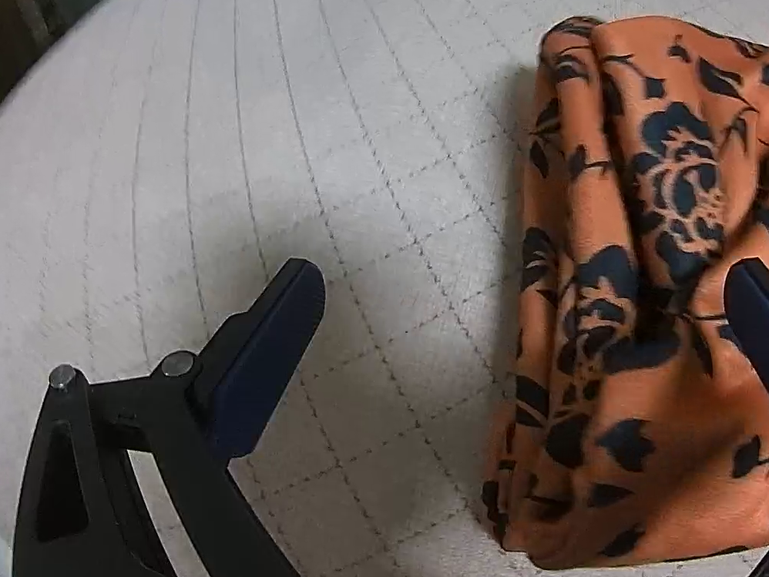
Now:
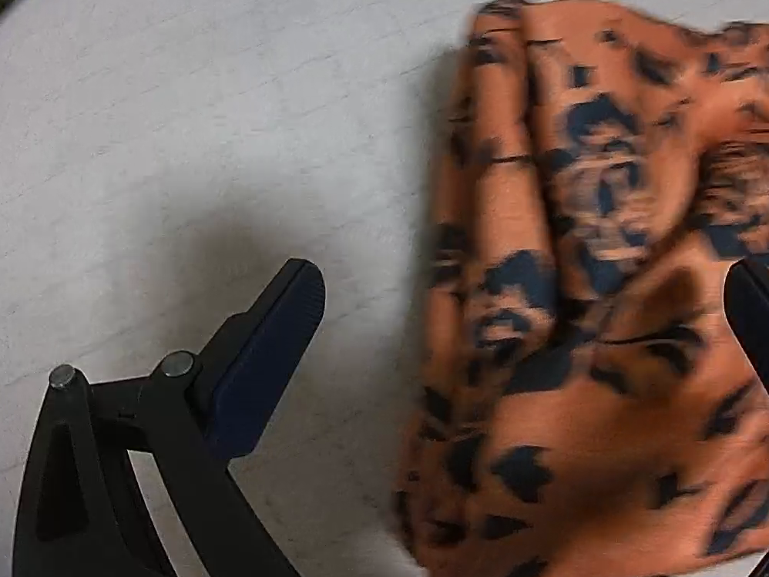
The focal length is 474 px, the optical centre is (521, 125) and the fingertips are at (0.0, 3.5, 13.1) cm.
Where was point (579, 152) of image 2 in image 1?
[660, 156]
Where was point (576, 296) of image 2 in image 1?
[661, 285]
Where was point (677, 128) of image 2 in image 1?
[741, 133]
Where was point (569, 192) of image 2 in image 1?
[653, 191]
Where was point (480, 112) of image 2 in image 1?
[566, 122]
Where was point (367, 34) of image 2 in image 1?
[438, 55]
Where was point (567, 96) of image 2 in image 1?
[642, 106]
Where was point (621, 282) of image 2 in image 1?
[698, 272]
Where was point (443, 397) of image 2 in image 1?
[539, 385]
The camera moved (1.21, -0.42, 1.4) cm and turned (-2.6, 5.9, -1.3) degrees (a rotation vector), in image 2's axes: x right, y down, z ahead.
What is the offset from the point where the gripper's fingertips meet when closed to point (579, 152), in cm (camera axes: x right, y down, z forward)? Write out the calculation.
Match in image 1: (660, 156)
Lens distortion: too large to triangulate
Depth ≈ 14.7 cm
Right of the camera = (x − centre x) × depth ÷ focal length = (579 − 521) × 14.7 ÷ 474 = 1.8 cm
Down from the camera = (y − centre y) × depth ÷ focal length = (152 − 125) × 14.7 ÷ 474 = 0.8 cm
From the fingertips = (right, down, depth) − fingertips = (1.8, 0.8, 14.7) − (0.0, 3.5, 13.1) = (1.8, -2.7, 1.6) cm
Is that point where the fingertips would close? no
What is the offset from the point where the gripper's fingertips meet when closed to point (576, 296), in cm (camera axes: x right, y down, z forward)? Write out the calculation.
Match in image 1: (661, 285)
Lens distortion: too large to triangulate
Depth ≈ 12.9 cm
Right of the camera ≈ 1.6 cm
Down from the camera ≈ 4.9 cm
From the fingertips = (right, down, depth) − fingertips = (1.6, 4.9, 12.9) − (0.0, 3.5, 13.1) = (1.6, 1.4, -0.2) cm
Is that point where the fingertips would close? maybe
